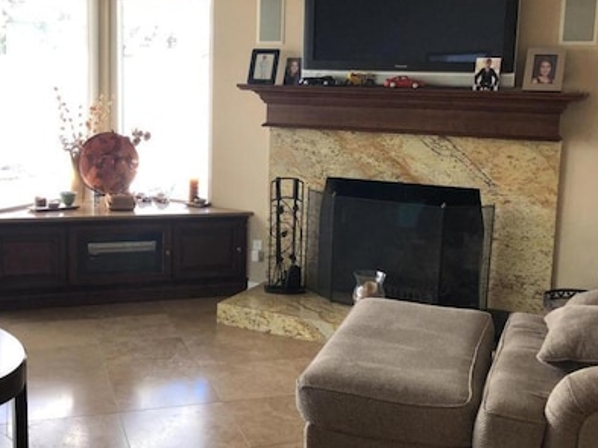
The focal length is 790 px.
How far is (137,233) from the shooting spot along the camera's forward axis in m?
5.26

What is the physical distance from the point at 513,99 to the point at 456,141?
0.45m

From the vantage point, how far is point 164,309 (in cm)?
518

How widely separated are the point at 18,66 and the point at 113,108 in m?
0.77

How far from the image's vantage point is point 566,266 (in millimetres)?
4624

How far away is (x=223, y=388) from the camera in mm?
3896

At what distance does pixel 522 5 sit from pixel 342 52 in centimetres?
108

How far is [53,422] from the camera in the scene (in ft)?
11.3

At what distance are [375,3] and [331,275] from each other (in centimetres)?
169

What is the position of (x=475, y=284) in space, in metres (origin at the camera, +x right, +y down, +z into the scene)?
(1.02, 0.35, 4.64)

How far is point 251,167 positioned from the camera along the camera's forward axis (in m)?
5.46

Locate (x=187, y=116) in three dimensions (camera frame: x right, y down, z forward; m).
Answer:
(-0.81, -0.78, 5.70)

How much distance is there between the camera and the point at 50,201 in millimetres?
5395

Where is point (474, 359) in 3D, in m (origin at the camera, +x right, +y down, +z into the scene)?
(0.65, 0.50, 3.01)

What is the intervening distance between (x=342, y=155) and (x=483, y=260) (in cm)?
110

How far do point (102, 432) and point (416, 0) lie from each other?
2.97 metres

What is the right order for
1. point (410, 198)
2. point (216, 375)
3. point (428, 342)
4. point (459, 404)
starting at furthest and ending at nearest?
point (410, 198) → point (216, 375) → point (428, 342) → point (459, 404)

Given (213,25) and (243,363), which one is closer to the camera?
(243,363)

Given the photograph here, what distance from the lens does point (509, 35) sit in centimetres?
445

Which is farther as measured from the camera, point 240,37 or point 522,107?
point 240,37

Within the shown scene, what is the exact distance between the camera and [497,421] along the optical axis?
2.53 m

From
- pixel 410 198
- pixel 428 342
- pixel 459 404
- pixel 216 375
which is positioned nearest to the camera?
pixel 459 404

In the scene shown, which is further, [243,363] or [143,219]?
[143,219]
